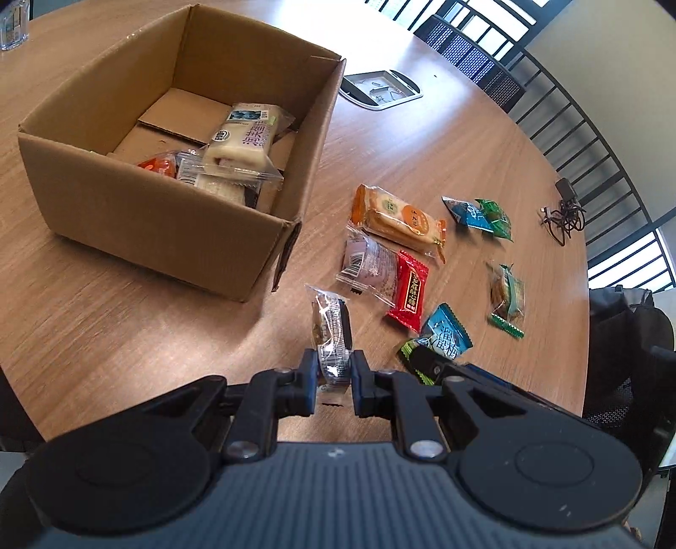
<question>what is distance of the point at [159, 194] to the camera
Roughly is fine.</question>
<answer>around 11 centimetres</answer>
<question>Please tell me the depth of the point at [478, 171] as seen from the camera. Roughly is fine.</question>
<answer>around 47 centimetres</answer>
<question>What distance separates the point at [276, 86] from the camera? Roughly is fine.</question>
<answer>around 25 centimetres</answer>
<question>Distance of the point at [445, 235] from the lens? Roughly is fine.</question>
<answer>around 34 centimetres</answer>
